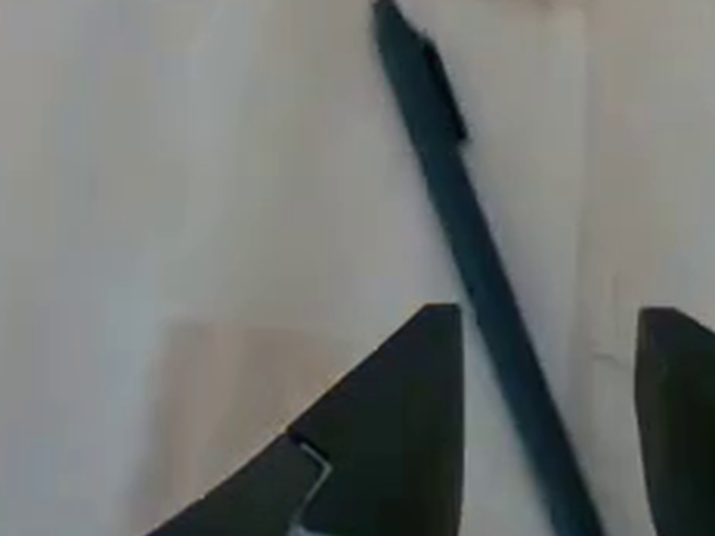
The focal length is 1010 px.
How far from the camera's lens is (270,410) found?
8.48 inches

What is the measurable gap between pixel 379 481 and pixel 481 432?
14.9cm

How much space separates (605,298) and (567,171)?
0.031 meters

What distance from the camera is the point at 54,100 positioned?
0.235 m

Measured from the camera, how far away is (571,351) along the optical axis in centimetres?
21.9

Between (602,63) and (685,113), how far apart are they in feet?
0.078

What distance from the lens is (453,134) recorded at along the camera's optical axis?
0.229m

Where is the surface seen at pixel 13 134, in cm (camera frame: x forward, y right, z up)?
(23.2, -7.7, 3.0)

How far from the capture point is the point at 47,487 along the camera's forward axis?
0.692 feet

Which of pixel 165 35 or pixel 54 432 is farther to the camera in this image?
pixel 165 35

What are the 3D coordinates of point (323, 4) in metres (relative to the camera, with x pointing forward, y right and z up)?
(0.243, -0.008, 0.064)

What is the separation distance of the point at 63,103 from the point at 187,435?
0.081 meters

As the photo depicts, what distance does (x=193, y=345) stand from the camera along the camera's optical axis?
21.9 centimetres

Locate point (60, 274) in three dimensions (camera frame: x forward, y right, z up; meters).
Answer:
(0.223, -0.063, -0.001)

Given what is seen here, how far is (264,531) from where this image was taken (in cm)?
6.3

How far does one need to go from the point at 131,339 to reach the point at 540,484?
9.1 cm

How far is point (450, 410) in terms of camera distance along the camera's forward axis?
8.7cm

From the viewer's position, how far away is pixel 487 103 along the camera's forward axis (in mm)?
236

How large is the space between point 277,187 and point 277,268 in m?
0.019
